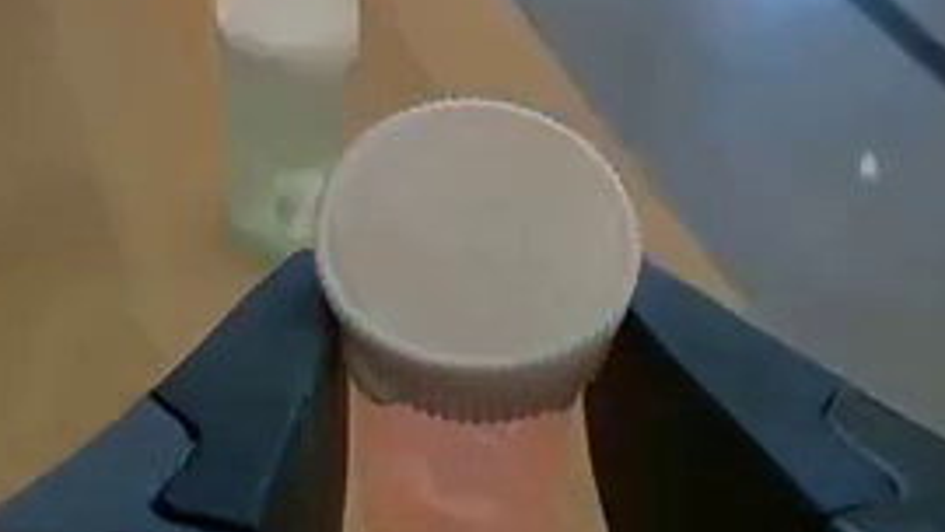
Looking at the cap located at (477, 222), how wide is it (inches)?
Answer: 1.0 inches.
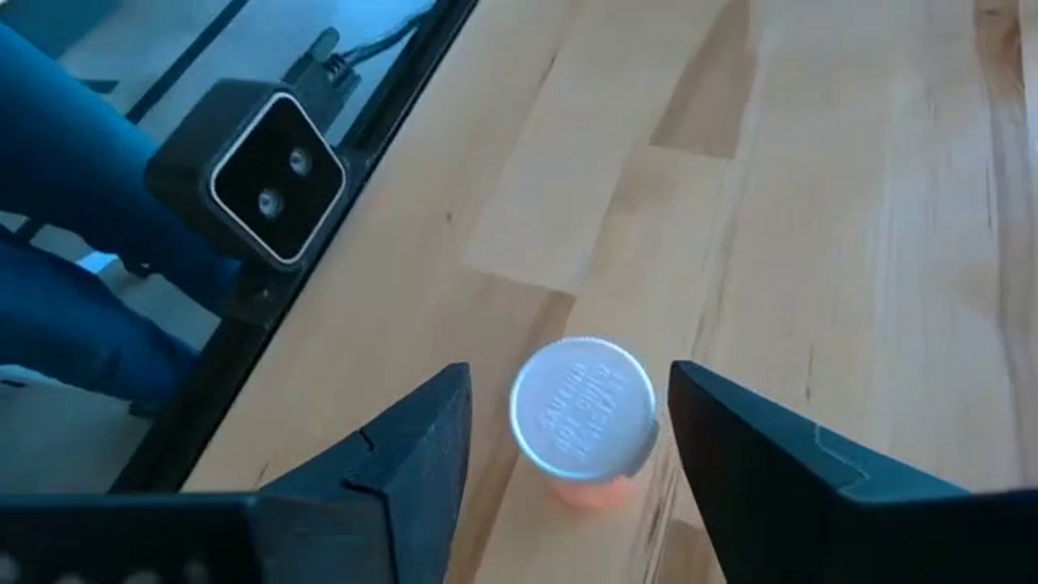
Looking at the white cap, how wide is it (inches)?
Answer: 1.0 inches.
